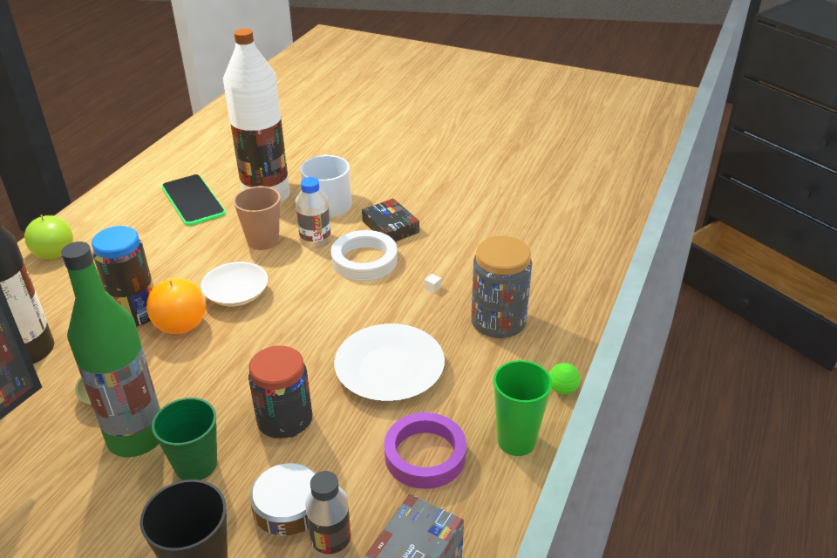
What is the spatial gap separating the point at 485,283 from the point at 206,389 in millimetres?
416

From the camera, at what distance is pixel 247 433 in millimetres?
1089

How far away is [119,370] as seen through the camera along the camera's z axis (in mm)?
972

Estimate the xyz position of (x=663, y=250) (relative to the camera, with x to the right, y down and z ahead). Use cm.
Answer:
(30.6, -3.5, 103.7)

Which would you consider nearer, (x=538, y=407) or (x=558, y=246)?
(x=538, y=407)

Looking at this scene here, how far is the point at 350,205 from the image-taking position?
1.501 m

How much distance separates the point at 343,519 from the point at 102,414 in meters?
0.337

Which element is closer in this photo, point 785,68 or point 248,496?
point 248,496

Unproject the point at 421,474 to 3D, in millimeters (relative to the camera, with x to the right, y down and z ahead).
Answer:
(4, 237, 1005)

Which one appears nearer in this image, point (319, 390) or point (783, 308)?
point (319, 390)

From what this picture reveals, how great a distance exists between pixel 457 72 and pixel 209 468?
1222 mm

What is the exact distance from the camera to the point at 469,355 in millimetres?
1202

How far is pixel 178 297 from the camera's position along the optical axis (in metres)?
1.196

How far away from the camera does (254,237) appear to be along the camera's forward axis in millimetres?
1387

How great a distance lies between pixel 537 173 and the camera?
1.594m

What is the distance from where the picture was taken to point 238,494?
1013 mm

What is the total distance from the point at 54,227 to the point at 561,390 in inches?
33.60
